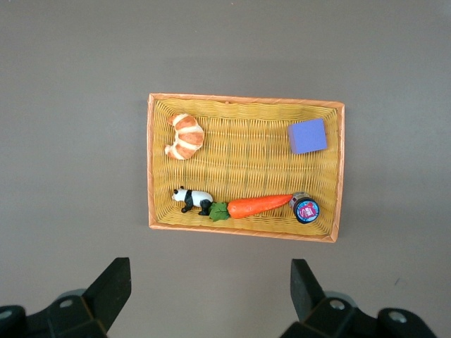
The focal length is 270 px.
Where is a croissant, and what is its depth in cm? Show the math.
Pixel: (188, 141)
Edges: (182, 159), (187, 114)
Apparent size = sqrt((187 - 182)^2 + (159 - 114)^2) = 45 px
Actual size ≈ 9.6 cm
Distance from the camera = focal length * actual size / apparent size = 270 * 9.6 / 45 = 57.6 cm
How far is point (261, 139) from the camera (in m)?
0.610
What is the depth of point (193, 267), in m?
0.647
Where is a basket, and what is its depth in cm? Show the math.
Pixel: (244, 160)
Edges: (148, 163), (342, 172)
Apparent size = sqrt((342 - 148)^2 + (172 - 163)^2) = 194 px
Actual size ≈ 39.9 cm
Distance from the camera = focal length * actual size / apparent size = 270 * 39.9 / 194 = 55.5 cm
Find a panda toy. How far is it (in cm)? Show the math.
Pixel: (193, 197)
Edges: (172, 196), (209, 206)
Apparent size = sqrt((209 - 172)^2 + (206 - 196)^2) = 38 px
Actual size ≈ 8.7 cm
Distance from the camera = focal length * actual size / apparent size = 270 * 8.7 / 38 = 61.8 cm
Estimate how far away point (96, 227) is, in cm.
65.5
